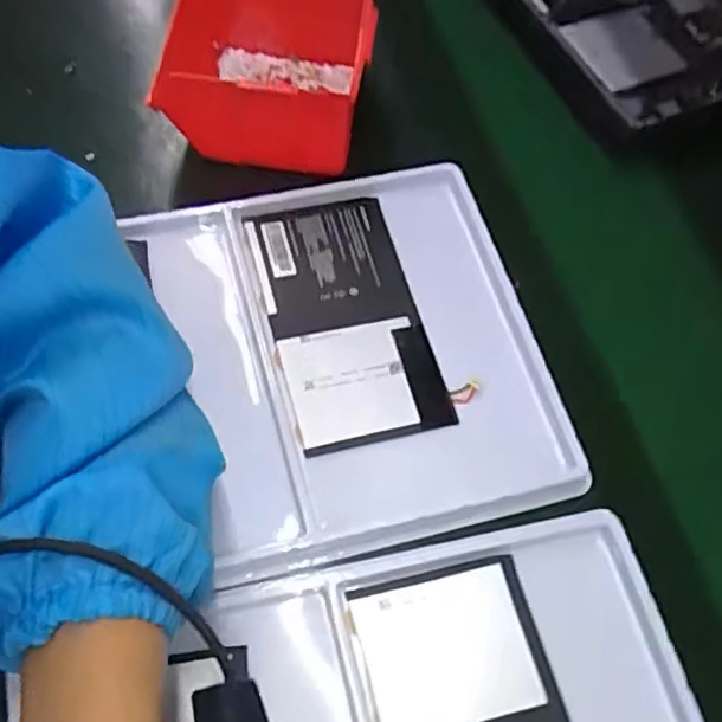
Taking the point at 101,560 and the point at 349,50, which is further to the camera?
the point at 349,50

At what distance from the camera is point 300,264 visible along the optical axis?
17.41 inches

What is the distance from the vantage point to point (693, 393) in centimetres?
72.6

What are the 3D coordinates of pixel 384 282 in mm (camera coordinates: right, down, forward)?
(13, -45, 431)

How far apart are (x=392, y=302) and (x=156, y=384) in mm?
179

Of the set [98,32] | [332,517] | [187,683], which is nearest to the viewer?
[187,683]

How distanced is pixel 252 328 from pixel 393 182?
5.69 inches

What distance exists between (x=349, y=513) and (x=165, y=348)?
0.129 m

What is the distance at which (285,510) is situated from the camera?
348mm

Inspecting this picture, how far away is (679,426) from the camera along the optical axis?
0.753 metres

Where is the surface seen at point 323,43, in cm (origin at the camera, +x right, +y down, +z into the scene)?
(-2.8, -21.6, 52.2)

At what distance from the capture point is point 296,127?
45.7 cm

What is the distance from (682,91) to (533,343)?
0.267 m

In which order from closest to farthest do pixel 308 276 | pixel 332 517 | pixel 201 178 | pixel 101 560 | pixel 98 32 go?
pixel 101 560
pixel 332 517
pixel 308 276
pixel 201 178
pixel 98 32

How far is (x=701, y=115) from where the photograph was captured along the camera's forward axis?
54.9cm

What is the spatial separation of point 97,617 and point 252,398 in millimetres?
186

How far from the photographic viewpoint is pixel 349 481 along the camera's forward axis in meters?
0.362

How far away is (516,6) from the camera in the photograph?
0.610 meters

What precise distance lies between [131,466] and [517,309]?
0.259 meters

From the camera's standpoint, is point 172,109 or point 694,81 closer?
point 172,109

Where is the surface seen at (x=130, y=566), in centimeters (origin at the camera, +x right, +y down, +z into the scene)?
(-8.6, 7.7, 23.4)

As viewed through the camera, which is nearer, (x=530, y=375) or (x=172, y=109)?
(x=530, y=375)

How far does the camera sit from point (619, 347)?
714mm
